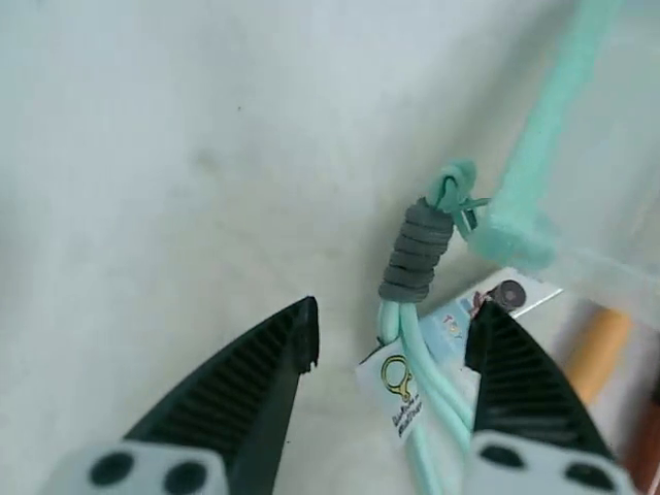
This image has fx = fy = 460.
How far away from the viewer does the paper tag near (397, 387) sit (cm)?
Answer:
Maybe 17.9 centimeters.
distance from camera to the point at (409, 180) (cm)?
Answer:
I'd estimate 19.0 centimeters.
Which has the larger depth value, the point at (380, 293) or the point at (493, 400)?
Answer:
It's the point at (380, 293).
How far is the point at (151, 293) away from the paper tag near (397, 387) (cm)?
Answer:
11.9 centimeters or so.
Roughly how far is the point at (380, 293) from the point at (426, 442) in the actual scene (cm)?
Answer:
6.0 centimeters
